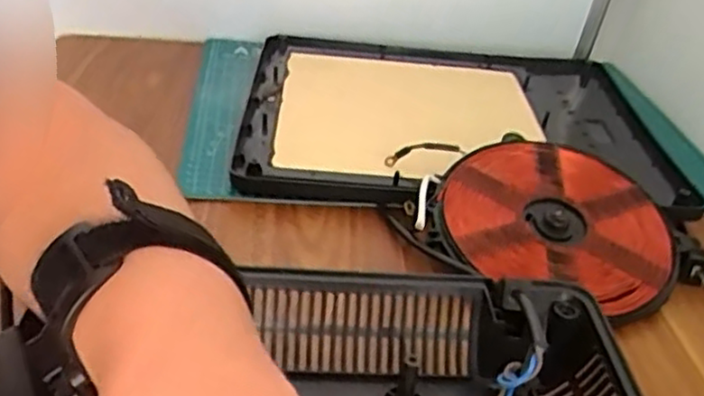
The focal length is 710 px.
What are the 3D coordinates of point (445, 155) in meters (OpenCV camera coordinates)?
(0.070, -0.031, 0.525)

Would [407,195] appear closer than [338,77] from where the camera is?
Yes

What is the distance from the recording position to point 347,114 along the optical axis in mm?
717

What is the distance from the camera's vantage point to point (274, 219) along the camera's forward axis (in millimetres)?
491

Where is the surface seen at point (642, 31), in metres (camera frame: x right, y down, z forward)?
(0.321, -0.184, 0.781)

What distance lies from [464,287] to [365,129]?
0.365m

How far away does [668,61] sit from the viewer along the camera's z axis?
81.3 cm

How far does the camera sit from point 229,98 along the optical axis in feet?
2.224

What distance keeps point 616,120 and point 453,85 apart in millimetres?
157

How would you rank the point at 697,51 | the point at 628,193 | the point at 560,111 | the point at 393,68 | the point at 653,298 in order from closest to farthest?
the point at 653,298 < the point at 628,193 < the point at 560,111 < the point at 393,68 < the point at 697,51

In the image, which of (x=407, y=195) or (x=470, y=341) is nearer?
(x=470, y=341)

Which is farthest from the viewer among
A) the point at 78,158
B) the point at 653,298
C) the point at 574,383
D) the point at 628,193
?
the point at 628,193

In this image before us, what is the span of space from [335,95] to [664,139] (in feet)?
1.034

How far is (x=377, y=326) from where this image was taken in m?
0.363

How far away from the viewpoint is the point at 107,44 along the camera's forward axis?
2.463 ft

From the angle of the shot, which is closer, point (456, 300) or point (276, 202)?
point (456, 300)

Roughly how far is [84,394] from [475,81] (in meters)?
0.546

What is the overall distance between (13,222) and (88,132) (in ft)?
0.164

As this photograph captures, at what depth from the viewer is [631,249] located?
1.508ft

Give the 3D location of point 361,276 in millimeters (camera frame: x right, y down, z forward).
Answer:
(5, 40, 360)

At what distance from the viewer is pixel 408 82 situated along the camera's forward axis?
0.705 meters

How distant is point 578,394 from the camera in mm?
339

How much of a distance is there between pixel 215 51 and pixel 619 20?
17.21 inches
